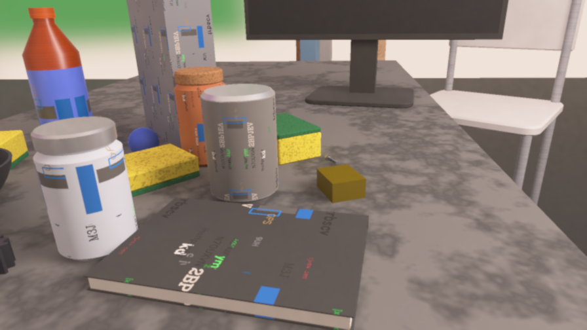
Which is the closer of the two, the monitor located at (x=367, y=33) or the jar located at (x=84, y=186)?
jar
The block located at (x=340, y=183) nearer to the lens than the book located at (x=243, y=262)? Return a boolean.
False
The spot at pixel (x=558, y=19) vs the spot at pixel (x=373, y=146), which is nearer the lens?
spot at pixel (x=373, y=146)
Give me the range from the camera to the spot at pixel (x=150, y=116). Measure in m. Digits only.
0.661
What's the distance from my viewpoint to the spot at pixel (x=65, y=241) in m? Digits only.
0.308
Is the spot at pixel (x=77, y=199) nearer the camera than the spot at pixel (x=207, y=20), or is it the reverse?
spot at pixel (x=77, y=199)
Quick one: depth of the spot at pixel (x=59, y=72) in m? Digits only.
0.540
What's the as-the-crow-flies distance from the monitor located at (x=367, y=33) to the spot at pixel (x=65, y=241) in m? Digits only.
0.689
